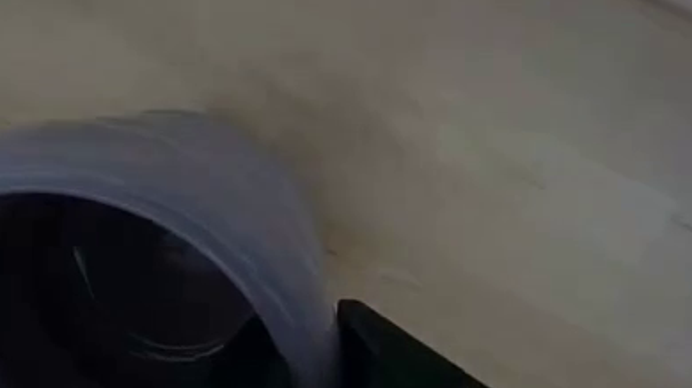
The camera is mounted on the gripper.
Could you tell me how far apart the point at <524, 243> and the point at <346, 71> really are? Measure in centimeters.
approximately 7.7cm
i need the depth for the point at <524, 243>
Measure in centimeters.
approximately 18.8cm
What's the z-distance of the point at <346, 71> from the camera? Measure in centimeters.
approximately 18.0cm
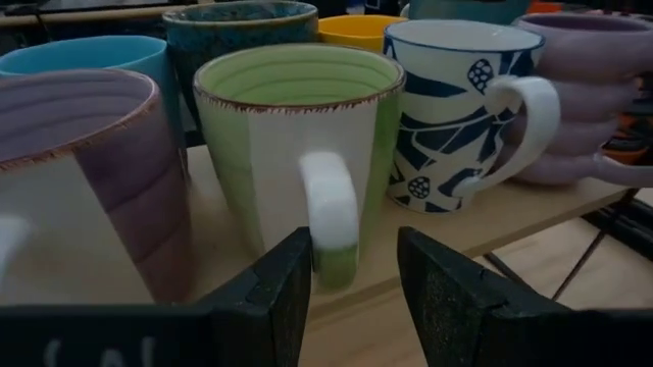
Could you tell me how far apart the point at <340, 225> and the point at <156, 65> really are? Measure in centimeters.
approximately 15.1cm
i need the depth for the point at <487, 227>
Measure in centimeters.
approximately 21.3cm
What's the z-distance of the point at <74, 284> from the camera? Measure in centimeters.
approximately 10.5cm
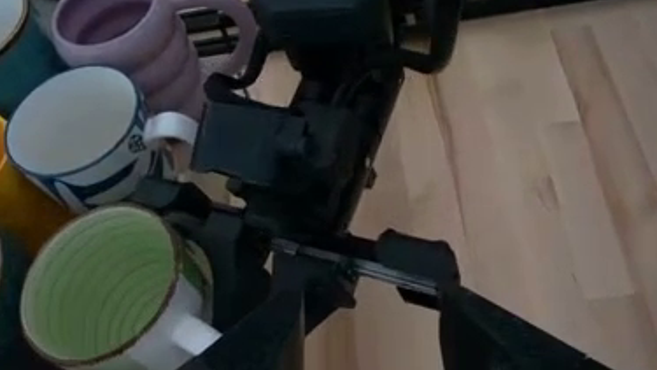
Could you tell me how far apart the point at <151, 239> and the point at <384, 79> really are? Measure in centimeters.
approximately 14.9cm
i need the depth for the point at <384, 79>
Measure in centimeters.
approximately 31.4cm
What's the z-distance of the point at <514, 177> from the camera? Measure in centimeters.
approximately 56.3cm
